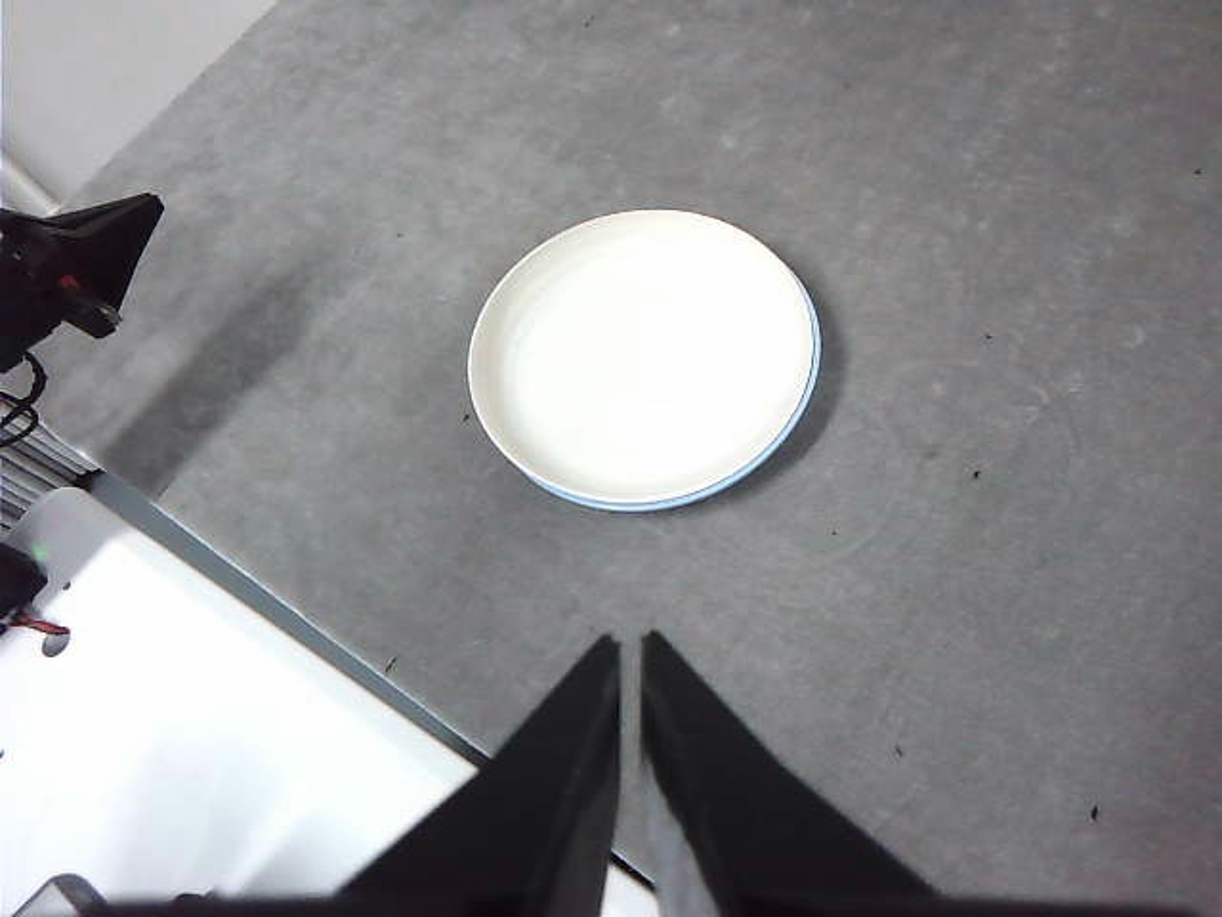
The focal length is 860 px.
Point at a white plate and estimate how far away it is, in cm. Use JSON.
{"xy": [642, 362], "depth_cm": 51.7}
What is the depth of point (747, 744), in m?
0.090
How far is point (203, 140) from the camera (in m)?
0.729
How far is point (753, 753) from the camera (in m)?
0.087
